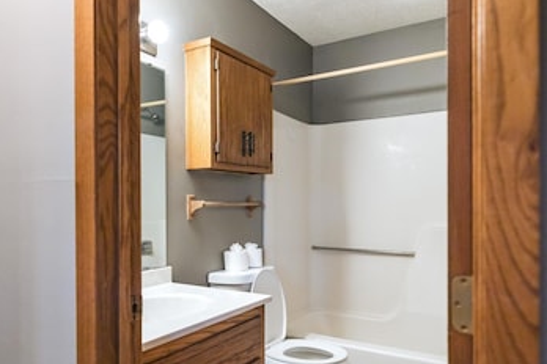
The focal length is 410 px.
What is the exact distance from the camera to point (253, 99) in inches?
91.9

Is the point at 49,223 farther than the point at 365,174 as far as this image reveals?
No

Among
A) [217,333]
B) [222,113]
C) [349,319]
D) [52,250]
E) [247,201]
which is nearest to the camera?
[52,250]

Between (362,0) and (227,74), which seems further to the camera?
(362,0)

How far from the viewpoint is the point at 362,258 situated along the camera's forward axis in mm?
3108

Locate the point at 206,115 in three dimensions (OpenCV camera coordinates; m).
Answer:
(-0.34, -0.33, 2.05)

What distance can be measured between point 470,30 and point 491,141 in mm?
145

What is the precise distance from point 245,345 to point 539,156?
1322mm

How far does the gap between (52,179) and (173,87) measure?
1.26m

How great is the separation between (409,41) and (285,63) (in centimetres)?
90

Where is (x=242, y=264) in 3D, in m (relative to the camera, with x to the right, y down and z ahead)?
(-0.18, 0.47, 2.27)

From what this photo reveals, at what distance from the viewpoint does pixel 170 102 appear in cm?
204

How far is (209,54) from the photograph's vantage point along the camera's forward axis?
2.04 meters

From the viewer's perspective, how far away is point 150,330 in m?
1.19

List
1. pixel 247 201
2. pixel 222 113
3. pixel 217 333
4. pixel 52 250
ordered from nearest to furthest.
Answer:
pixel 52 250, pixel 217 333, pixel 222 113, pixel 247 201

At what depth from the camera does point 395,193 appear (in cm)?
302

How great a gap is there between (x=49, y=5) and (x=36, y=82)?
17 centimetres

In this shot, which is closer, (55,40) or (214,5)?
(55,40)

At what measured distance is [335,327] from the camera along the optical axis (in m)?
3.10

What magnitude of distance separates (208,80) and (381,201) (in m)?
1.65

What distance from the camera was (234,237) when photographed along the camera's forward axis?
7.97 feet

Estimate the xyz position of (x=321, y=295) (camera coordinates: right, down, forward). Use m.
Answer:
(0.36, 0.90, 3.18)

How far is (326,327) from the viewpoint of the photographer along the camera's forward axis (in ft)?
10.2
